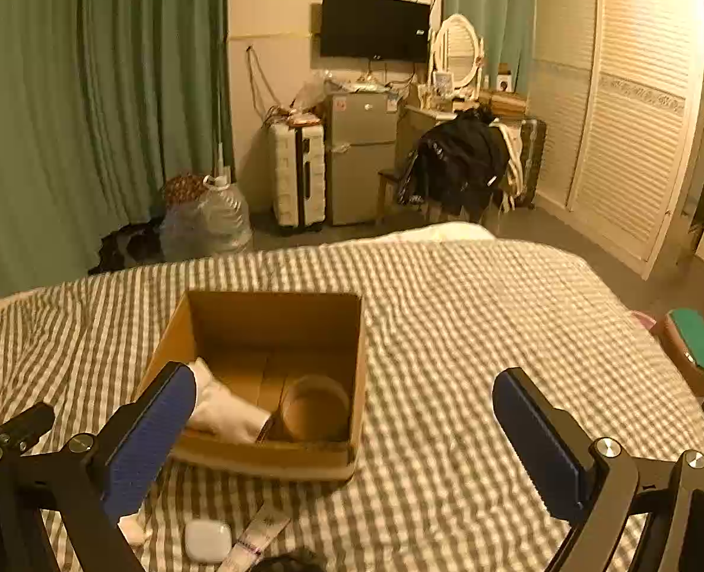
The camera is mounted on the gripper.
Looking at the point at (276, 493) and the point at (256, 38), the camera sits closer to the point at (276, 493).
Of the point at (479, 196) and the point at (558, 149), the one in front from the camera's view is the point at (479, 196).
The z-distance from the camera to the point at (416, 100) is 6.6 feet.
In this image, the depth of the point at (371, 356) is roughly 1.6 feet.
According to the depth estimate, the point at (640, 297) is 5.3 feet from the camera.
